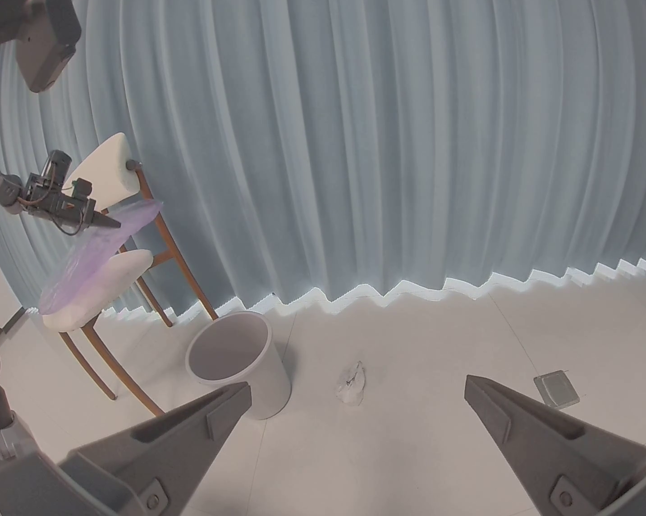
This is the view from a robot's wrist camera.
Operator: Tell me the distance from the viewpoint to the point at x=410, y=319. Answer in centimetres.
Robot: 78.8 cm
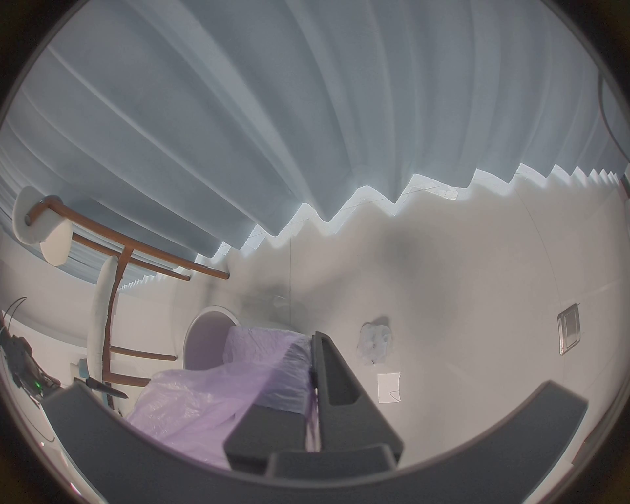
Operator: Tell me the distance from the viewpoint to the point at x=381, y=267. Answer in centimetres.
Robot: 44.3 cm
